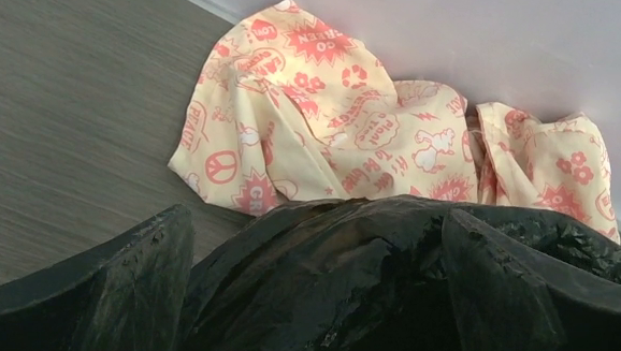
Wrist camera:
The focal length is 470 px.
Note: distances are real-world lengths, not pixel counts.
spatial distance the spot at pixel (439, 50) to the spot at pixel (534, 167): 145 millimeters
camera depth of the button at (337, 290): No button in this image
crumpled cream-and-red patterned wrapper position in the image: (374, 139)
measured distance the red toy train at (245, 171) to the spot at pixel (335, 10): Not in view
